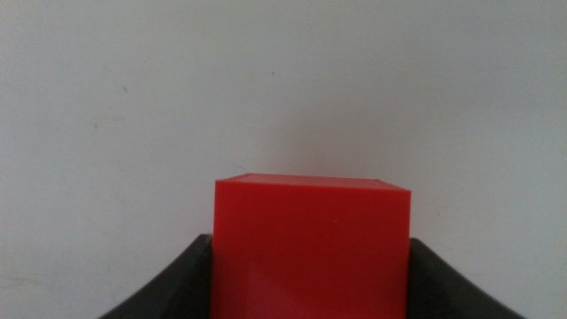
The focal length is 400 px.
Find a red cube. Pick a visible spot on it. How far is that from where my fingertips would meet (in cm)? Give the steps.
Where the fingertips would meet: pixel (306, 266), depth ~ 11.9 cm
Red cube: pixel (312, 231), depth ~ 10.5 cm
Forward = object depth - fingertip depth = 10.5 - 11.9 = -1.4 cm
Right of the fingertips ~ 0.1 cm
Down from the fingertips ~ -1.3 cm
Distance = sqrt(forward**2 + right**2 + down**2) = sqrt((-1.4)**2 + 0.1**2 + (-1.3)**2) = 1.9 cm
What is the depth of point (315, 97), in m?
0.173
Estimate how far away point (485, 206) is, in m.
0.170
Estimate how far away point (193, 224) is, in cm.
17.7
